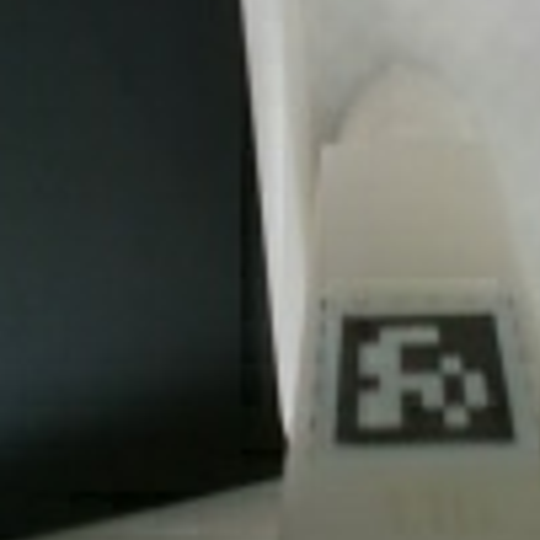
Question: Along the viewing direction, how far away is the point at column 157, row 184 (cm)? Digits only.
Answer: 19.3

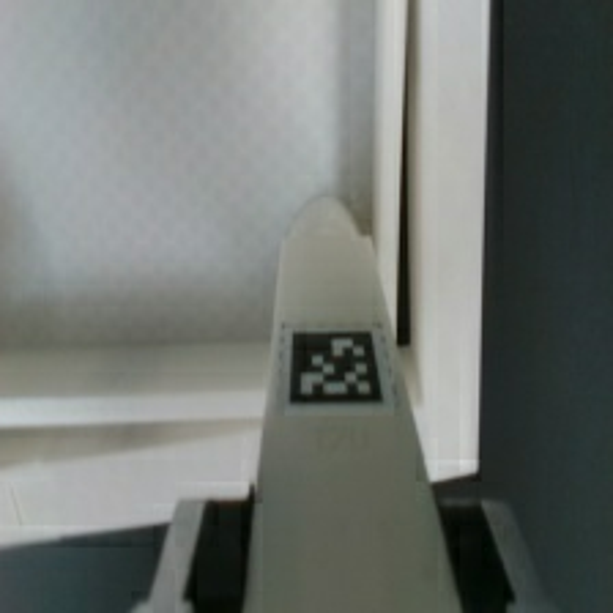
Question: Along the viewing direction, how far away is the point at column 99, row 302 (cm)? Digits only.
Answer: 18.5

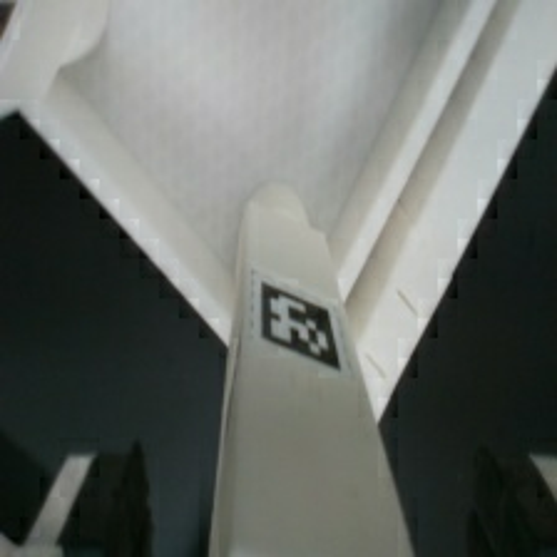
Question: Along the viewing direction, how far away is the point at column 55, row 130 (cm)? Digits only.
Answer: 14.0

